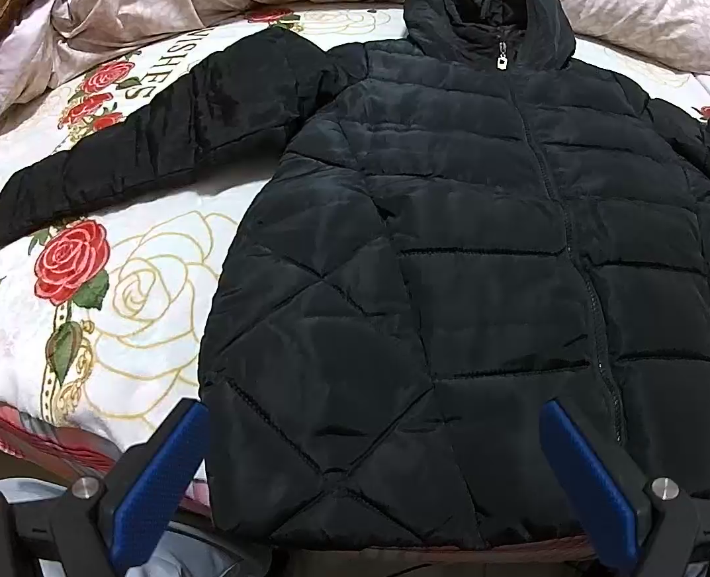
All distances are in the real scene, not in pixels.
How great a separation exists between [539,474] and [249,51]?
439mm

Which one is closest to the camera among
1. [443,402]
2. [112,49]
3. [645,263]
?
[443,402]

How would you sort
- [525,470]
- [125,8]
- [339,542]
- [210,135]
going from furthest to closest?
[125,8] → [210,135] → [525,470] → [339,542]

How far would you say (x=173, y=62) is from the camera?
52.7cm

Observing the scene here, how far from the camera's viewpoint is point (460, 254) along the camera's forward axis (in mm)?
264

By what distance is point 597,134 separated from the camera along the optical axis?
0.345 meters

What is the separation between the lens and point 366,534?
0.576ft

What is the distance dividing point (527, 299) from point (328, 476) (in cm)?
16.2

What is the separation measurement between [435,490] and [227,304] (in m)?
0.162

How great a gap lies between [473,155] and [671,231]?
190 millimetres

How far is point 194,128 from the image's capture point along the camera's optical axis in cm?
34.9

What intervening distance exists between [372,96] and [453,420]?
29.9 centimetres

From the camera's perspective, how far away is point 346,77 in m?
0.366

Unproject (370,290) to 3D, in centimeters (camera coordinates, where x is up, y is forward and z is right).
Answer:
(-0.1, 24.8, 0.9)

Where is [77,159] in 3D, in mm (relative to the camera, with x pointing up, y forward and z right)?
(137, 348, -301)

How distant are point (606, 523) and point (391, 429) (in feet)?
0.509

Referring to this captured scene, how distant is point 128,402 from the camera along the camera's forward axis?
23.7cm

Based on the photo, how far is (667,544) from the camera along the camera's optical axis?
0.151 feet

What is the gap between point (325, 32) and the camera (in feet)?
1.807

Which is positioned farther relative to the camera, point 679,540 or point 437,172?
point 437,172

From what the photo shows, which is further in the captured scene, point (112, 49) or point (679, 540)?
point (112, 49)

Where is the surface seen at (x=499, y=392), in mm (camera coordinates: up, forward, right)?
(-61, 222, 84)

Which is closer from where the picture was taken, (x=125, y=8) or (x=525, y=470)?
(x=525, y=470)
